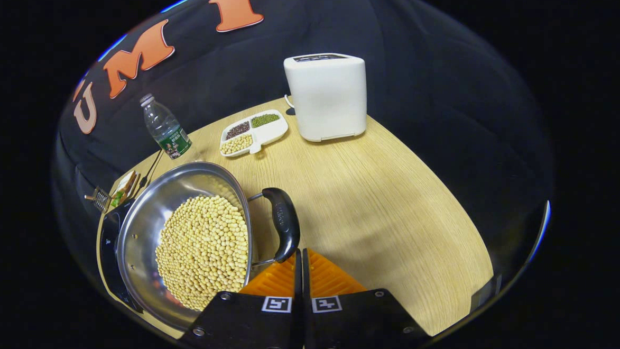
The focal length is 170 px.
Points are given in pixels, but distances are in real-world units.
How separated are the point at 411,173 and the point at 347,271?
17.2 cm

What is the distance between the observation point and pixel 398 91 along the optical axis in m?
0.530

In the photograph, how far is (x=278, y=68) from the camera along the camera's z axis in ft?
1.608

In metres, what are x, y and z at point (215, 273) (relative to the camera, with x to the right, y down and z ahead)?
(-0.112, 0.136, 0.148)

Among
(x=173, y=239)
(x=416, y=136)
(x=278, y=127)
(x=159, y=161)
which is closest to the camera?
(x=173, y=239)

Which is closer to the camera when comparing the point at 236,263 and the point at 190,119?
the point at 236,263

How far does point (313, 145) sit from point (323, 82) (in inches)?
4.97

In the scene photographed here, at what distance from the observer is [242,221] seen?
0.194 metres

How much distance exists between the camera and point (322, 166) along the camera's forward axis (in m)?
0.252

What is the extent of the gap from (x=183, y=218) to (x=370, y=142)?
1.138ft

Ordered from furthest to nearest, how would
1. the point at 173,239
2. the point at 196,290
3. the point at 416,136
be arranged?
the point at 416,136 → the point at 173,239 → the point at 196,290

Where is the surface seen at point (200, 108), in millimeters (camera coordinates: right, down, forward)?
(-405, -286, 495)

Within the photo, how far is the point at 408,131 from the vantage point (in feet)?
2.012

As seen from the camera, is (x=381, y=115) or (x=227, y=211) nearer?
(x=227, y=211)

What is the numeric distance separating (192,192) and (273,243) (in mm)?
177

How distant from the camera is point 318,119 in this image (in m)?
0.249

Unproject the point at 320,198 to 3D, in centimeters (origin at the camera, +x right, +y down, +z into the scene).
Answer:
(1.4, 3.5, 21.4)

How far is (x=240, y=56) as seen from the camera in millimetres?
411

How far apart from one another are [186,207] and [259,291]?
0.774 ft

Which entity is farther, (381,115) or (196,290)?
(381,115)

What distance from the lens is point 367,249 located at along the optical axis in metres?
0.157

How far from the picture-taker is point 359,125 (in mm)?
261

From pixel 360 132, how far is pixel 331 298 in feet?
0.889
